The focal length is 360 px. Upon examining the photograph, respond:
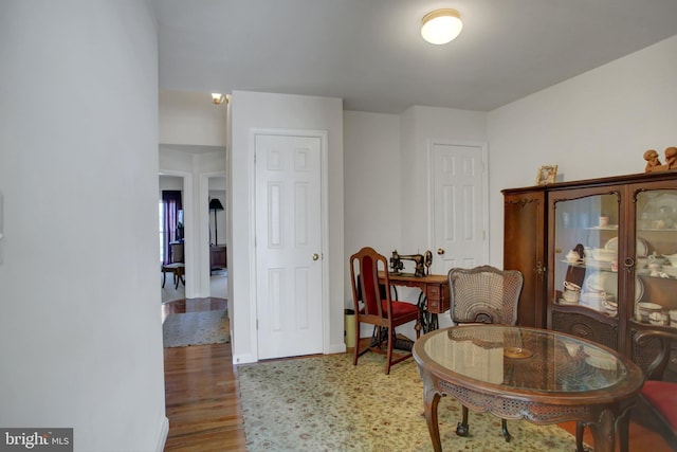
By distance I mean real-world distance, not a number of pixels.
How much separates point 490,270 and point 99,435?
2337 millimetres

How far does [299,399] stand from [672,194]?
282cm

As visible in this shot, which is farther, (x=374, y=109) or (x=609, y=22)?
(x=374, y=109)

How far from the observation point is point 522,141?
375cm

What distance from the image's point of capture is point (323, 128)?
362 centimetres

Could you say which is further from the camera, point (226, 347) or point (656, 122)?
point (226, 347)

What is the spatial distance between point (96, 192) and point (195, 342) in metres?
3.24

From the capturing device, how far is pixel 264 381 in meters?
2.94

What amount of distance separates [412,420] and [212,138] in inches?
174

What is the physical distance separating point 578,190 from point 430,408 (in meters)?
2.21

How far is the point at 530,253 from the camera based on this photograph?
3.26m

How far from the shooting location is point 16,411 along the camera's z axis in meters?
0.70

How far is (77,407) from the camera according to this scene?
0.96 meters

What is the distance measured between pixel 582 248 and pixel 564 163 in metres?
0.86

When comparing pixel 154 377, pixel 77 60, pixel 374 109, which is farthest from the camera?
pixel 374 109

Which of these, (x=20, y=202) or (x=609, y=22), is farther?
(x=609, y=22)

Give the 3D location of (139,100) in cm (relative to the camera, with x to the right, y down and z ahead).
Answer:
(-96, -60, 172)

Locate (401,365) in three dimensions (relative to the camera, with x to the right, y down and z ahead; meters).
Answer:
(0.57, 1.27, 3.24)

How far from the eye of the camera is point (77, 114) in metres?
1.01

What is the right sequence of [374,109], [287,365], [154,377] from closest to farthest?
[154,377] < [287,365] < [374,109]

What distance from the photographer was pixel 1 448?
660 mm

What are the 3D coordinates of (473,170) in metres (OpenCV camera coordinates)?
(1.57, -0.64, 4.16)

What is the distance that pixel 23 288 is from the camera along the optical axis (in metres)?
0.74
